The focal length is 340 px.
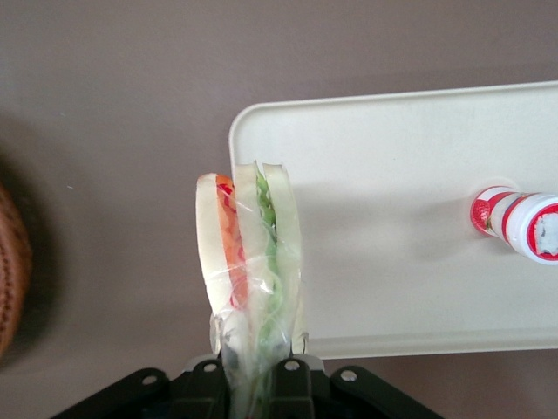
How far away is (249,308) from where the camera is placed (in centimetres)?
13.7

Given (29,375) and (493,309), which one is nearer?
(493,309)

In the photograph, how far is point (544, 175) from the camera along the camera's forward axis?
0.323 m

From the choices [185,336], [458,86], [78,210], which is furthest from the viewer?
[185,336]

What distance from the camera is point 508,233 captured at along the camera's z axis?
26.5cm

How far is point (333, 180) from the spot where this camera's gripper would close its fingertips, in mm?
197

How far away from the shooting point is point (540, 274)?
34.4cm

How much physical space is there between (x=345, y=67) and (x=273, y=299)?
25.1cm

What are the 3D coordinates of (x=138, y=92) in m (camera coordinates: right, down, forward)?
(-0.138, -0.118, 0.324)

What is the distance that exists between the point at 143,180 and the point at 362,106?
22.6cm

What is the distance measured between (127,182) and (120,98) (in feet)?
0.269

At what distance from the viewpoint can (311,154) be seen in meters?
0.325

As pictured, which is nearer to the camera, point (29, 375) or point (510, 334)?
point (510, 334)

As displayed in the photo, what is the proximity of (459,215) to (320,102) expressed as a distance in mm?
176

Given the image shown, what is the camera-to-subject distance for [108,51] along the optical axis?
317 millimetres

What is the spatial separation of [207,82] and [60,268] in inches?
9.85

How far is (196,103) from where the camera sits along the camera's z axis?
1.063 feet

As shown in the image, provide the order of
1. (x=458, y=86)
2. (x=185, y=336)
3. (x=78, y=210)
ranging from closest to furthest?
(x=458, y=86), (x=78, y=210), (x=185, y=336)

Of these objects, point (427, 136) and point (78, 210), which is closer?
point (427, 136)

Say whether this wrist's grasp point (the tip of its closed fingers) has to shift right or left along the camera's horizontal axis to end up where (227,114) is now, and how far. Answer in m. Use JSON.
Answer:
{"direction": "left", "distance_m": 0.039}

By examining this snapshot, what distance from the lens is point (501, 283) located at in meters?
0.347

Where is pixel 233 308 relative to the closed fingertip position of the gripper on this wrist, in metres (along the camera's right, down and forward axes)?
(-0.008, -0.014, -0.025)

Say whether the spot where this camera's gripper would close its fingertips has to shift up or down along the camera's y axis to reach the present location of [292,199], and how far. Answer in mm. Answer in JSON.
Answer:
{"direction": "up", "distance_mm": 60}

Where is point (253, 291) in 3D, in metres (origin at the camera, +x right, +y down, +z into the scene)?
(-0.012, 0.032, 0.141)

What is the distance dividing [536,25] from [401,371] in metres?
0.361

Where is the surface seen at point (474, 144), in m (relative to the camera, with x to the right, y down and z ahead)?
(0.183, -0.067, 0.319)

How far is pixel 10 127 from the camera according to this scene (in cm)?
33.4
